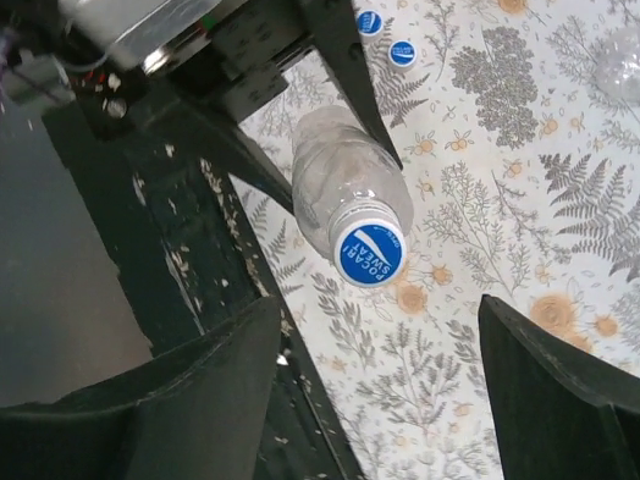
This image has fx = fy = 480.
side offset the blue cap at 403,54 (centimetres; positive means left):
-2
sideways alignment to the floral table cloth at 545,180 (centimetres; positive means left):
-17
